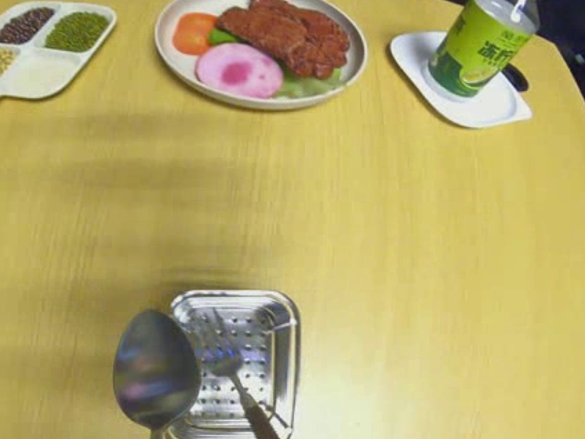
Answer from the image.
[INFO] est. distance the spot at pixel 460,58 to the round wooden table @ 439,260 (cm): 21.3
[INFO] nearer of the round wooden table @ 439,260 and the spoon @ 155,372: spoon
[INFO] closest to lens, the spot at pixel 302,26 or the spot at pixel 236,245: spot at pixel 236,245
